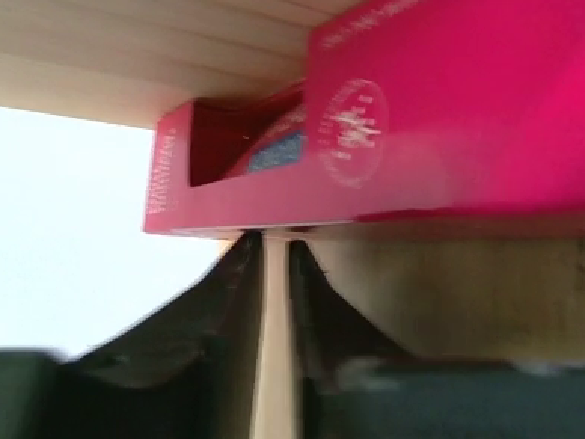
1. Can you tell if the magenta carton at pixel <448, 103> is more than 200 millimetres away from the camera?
No.
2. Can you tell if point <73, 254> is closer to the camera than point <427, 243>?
No.
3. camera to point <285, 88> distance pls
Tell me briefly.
That's 147 millimetres.
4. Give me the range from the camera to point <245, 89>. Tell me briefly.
About 151 millimetres.
